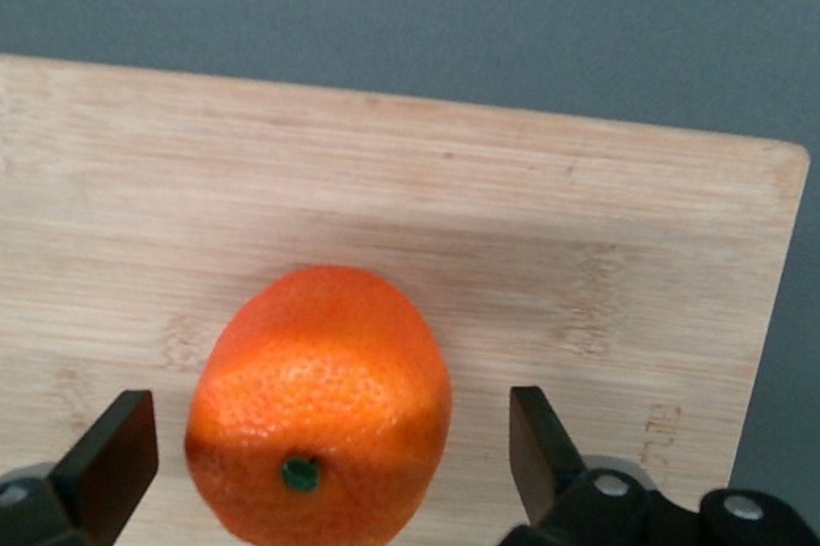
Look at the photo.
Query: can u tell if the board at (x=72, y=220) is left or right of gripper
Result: The board at (x=72, y=220)? left.
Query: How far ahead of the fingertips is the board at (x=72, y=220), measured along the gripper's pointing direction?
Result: 2.5cm along the approach axis.
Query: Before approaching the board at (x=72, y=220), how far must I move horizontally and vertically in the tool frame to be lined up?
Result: It's 8.1cm left and 5.3cm up in the gripper's frame.
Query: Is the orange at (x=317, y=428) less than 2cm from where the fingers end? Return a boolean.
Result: False
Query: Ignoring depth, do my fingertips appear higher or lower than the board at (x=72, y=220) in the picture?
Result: The fingertips are lower in the picture.
